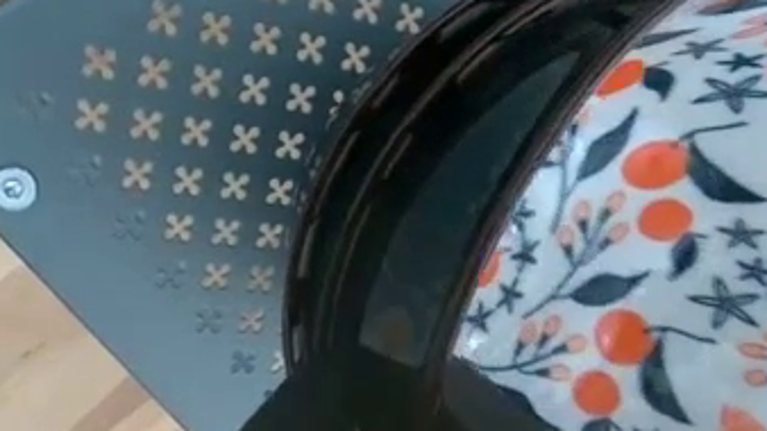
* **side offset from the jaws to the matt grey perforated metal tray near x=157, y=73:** 4.4cm to the left.
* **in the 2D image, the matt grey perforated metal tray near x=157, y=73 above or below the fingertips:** Above.
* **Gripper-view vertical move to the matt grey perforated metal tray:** Up.
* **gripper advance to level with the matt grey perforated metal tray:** 6.5cm.
